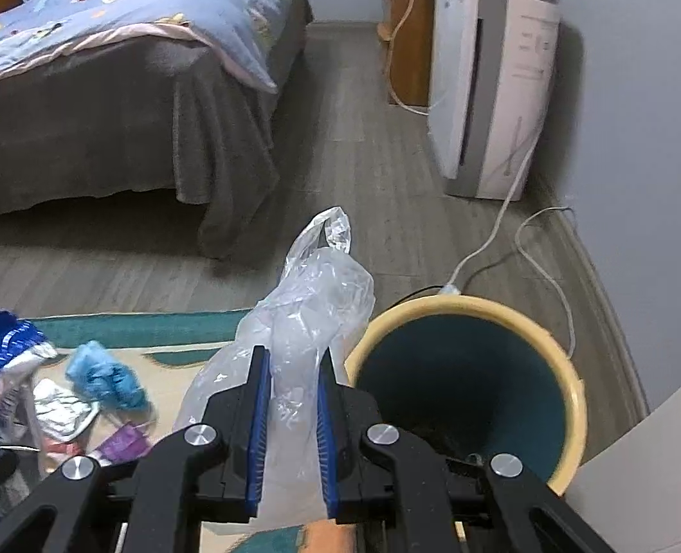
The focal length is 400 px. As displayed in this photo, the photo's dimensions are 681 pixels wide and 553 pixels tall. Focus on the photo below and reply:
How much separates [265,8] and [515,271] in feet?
3.131

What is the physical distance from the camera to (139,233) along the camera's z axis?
0.903m

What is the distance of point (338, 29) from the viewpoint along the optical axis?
2611 mm

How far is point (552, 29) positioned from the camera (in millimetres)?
686

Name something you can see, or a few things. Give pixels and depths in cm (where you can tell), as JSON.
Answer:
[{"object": "clear plastic bag", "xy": [297, 353]}, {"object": "white packet", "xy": [65, 407], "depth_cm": 33.0}, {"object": "purple scrap", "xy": [127, 446], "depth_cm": 30.2}, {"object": "single bin", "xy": [554, 353], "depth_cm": 38.1}]

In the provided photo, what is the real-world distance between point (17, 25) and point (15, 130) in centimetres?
140.6

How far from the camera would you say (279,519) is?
11.0cm

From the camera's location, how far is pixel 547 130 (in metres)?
0.921

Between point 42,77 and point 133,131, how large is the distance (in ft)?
0.953

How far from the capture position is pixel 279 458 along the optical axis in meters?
0.109

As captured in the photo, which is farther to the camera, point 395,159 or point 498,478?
point 395,159

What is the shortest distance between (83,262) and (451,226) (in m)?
0.914

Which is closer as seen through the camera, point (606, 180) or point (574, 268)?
point (606, 180)

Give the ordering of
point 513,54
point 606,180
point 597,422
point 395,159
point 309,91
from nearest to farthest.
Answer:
point 597,422, point 606,180, point 513,54, point 395,159, point 309,91

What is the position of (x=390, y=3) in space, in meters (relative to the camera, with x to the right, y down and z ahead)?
(0.224, -1.032, 1.244)

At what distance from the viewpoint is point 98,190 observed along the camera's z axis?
0.790 metres

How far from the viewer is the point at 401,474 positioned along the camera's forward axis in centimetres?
6.8

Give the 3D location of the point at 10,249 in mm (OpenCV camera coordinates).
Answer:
(-948, -72, 852)
